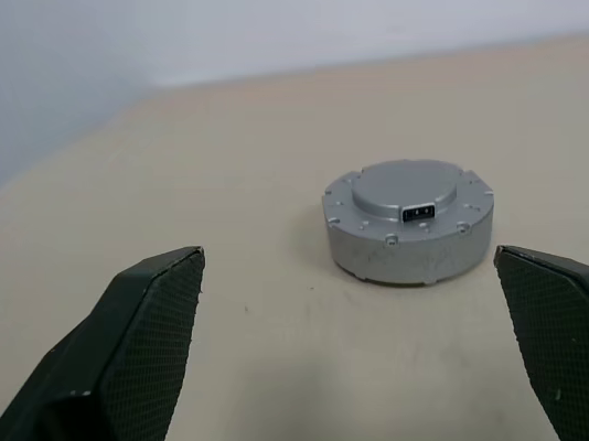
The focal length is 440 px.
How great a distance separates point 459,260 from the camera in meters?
0.194

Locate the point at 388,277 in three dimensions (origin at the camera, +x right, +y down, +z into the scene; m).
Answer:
(0.044, 0.027, 0.200)

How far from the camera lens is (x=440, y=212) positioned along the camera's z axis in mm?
197

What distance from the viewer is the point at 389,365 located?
0.164 meters

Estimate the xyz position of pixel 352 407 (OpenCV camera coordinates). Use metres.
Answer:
(0.020, 0.065, 0.148)

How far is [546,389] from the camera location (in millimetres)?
78

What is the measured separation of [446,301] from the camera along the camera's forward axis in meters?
0.193

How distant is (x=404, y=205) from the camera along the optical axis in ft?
0.637

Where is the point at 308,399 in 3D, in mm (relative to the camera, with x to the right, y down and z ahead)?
(5, 64, 154)

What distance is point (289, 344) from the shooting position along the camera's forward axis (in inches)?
7.25

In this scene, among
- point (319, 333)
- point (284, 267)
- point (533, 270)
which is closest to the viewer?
point (533, 270)

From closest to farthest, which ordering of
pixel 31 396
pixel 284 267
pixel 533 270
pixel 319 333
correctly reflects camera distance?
pixel 31 396 → pixel 533 270 → pixel 319 333 → pixel 284 267

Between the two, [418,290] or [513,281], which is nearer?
[513,281]

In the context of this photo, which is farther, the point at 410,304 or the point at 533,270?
the point at 410,304

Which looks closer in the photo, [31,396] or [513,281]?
[31,396]

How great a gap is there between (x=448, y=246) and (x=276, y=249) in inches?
3.94

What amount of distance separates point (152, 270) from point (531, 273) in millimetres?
73

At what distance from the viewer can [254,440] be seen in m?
0.138

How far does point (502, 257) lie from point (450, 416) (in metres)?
0.057

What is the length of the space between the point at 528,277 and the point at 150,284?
7.3 cm

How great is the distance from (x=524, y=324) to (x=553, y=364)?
0.012m

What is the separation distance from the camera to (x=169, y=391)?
0.078 m

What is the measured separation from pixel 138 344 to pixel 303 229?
20.0cm
